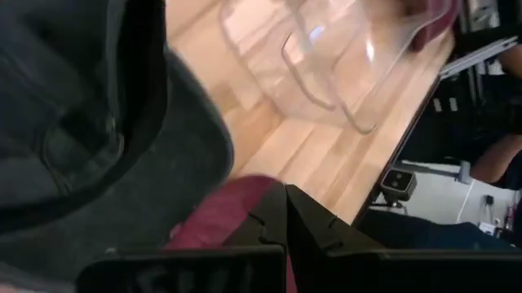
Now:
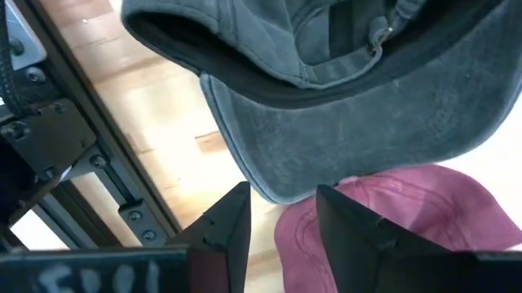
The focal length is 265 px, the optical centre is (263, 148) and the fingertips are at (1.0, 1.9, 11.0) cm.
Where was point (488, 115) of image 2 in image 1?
[222, 140]
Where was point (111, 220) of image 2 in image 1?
out of view
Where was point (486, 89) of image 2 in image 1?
[207, 124]
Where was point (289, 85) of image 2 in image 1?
[50, 201]
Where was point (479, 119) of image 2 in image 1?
[220, 144]
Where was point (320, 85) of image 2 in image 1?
[87, 181]
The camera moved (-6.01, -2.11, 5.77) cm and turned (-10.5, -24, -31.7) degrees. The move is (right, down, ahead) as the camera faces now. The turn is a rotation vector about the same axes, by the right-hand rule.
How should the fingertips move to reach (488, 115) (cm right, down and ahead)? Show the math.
Match in image 1: (222, 140)
Lens distortion: small
Without the rotation = (222, 140) rotated by (10.5, 24, 31.7) degrees = (355, 101)
Shift in x = 355 - 488 = -133 px
Pixels from centre = 355 - 263 = 92 px
Depth = (focal length * move right - pixels from centre * move ahead) / shift = (265 * (-6.01) - 92 * 5.77) / (-133) = (-1592.65 - 530.84) / (-133) = -2123.49 / (-133) = 16.0 cm
Right of the camera ~ 13.9 cm
Down from the camera ~ -2.0 cm
Offset = (right, down, depth) - fingertips = (13.9, -2.0, 16.0) - (1.0, 1.9, 11.0) = (12.9, -3.9, 5.0) cm
Between the fingers? no
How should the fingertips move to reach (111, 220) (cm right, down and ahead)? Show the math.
Match in image 1: out of view, so can't triangulate
Depth ~ 20.5 cm
Right of the camera ~ -11.9 cm
Down from the camera ~ 5.7 cm
Offset = (right, down, depth) - fingertips = (-11.9, 5.7, 20.5) - (1.0, 1.9, 11.0) = (-12.9, 3.8, 9.5) cm
Between the fingers? no
